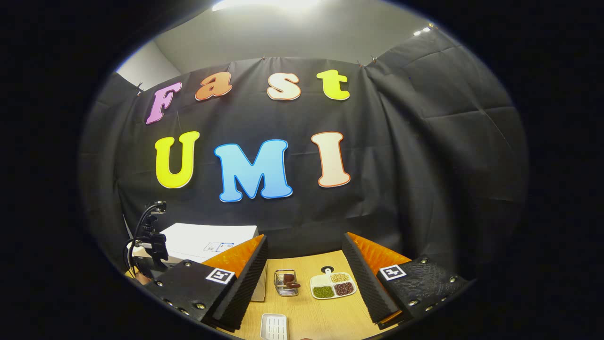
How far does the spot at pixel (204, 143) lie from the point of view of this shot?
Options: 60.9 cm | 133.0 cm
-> 60.9 cm
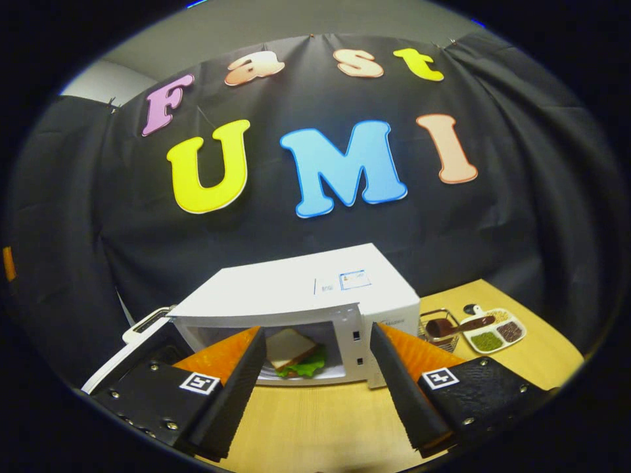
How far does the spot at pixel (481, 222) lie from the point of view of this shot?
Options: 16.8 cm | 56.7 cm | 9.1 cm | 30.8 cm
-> 56.7 cm
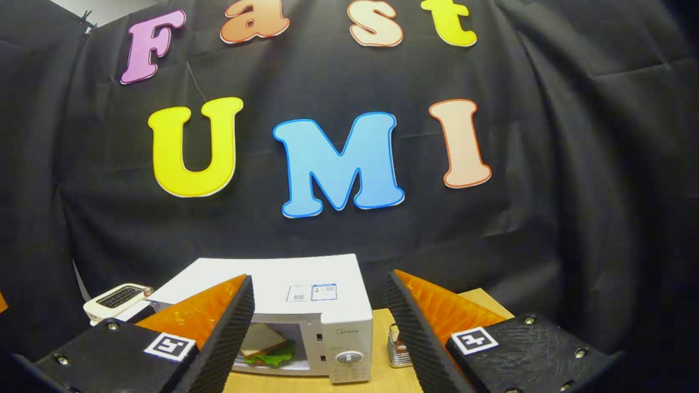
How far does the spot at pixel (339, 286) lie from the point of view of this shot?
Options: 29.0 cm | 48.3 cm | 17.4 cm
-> 48.3 cm
